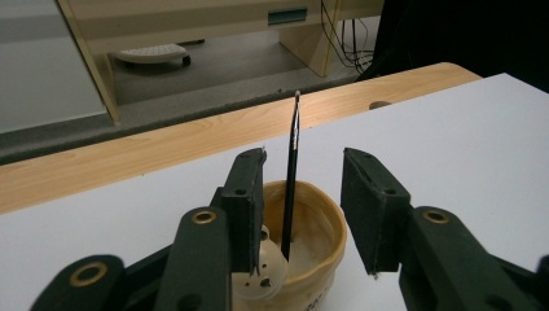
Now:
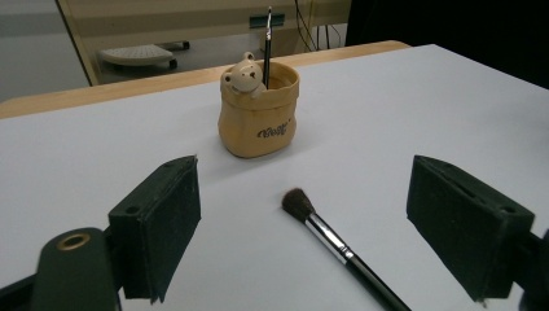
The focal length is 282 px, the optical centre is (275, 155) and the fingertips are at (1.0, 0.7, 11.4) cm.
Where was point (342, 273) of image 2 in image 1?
out of view
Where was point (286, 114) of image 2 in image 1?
[322, 288]
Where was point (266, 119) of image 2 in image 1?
[288, 308]
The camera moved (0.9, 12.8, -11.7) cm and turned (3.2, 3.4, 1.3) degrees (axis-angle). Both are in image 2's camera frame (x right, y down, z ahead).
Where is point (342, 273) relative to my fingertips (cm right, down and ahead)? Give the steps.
Match in image 1: out of view, so can't triangulate
Depth by eye ≈ 20.7 cm
Right of the camera = (x − centre x) × depth / focal length = (342 − 275) × 20.7 / 282 = 4.9 cm
Down from the camera = (y − centre y) × depth / focal length = (273 − 155) × 20.7 / 282 = 8.7 cm
Offset = (right, down, depth) − fingertips = (4.9, 8.7, 20.7) − (1.0, 0.7, 11.4) = (3.9, 8.0, 9.3) cm
Between the fingers? no
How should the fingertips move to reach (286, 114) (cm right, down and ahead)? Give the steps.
Match in image 1: (322, 288)
Lens distortion: small
Corrected for the turn = (322, 288) rotated by (-3.2, -3.4, -1.3) degrees = (309, 306)
Disparity in y = 306 − 114 = 192 px
Pixels from centre = 306 − 155 = 151 px
Depth = (focal length × move down − pixels from centre × move ahead) / disparity = (282 × 12.8 − 151 × (-11.7)) / 192 = (3609.6 − (-1766.7)) / 192 = 5376.3 / 192 = 28.0 cm
Right of the camera = (x − centre x) × depth / focal length = (286 − 275) × 28.0 / 282 = 1.1 cm
Down from the camera = (y − centre y) × depth / focal length = (114 − 155) × 28.0 / 282 = -4.1 cm
Offset = (right, down, depth) − fingertips = (1.1, -4.1, 28.0) − (1.0, 0.7, 11.4) = (0.1, -4.8, 16.6) cm
Between the fingers? no
